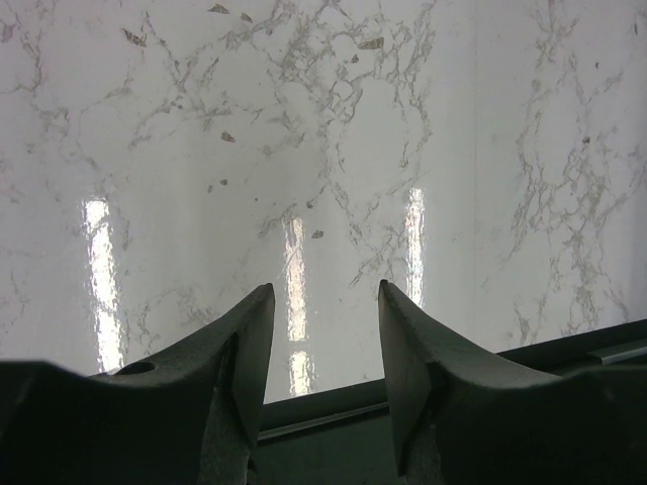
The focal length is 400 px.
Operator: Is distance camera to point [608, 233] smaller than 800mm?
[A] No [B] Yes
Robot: B
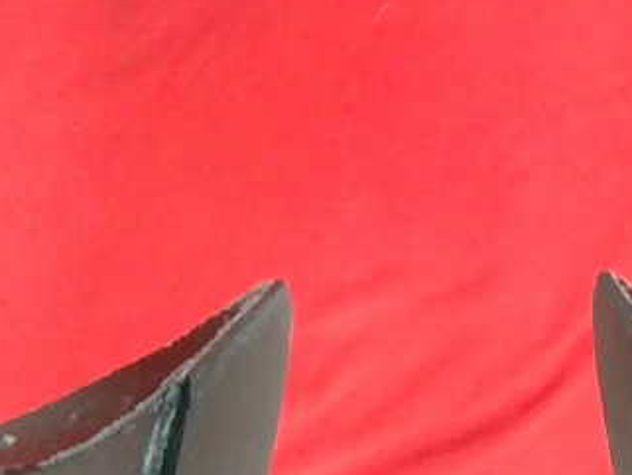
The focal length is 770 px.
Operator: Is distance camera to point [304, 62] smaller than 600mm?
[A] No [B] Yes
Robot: B
